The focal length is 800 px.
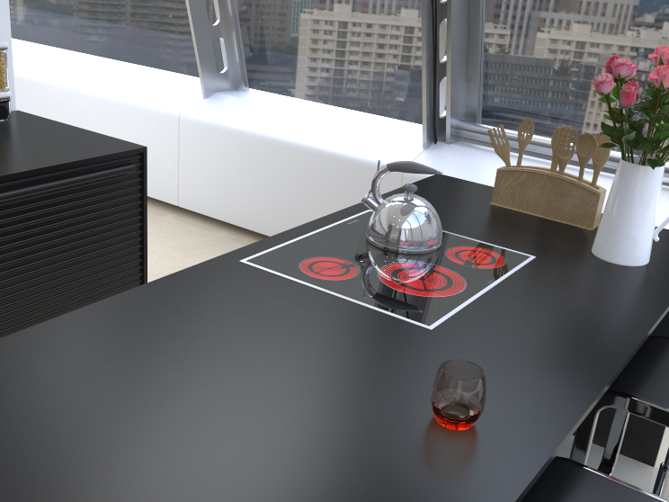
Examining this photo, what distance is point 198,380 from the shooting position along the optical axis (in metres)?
1.49

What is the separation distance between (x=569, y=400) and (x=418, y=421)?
0.33 meters

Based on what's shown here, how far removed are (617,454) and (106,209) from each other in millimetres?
1964

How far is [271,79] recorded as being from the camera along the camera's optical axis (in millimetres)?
4917

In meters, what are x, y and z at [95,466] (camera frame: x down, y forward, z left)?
(0.33, 1.22, 0.37)

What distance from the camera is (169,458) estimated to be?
4.13 ft

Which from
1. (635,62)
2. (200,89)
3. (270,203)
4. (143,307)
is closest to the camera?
(143,307)

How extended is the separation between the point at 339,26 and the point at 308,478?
140 inches

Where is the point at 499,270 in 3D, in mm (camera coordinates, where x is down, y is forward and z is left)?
(53, 2159, -444)

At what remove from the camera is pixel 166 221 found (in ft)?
15.9

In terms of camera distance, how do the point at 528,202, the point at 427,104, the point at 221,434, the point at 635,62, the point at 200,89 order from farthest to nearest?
the point at 200,89
the point at 427,104
the point at 635,62
the point at 528,202
the point at 221,434

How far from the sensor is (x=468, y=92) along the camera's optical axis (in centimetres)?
413

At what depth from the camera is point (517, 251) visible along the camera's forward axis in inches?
91.1

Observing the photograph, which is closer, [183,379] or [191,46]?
[183,379]

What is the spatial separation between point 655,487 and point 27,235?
2109mm

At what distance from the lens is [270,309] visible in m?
1.81

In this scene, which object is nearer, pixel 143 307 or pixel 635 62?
pixel 143 307

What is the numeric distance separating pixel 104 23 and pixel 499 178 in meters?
3.81

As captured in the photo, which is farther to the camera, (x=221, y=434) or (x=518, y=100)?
(x=518, y=100)

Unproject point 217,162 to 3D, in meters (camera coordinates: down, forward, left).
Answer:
(-0.52, 4.68, 0.69)

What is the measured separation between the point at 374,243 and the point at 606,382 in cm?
83

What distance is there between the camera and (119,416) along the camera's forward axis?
1.36 metres

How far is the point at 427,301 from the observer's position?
6.30 feet
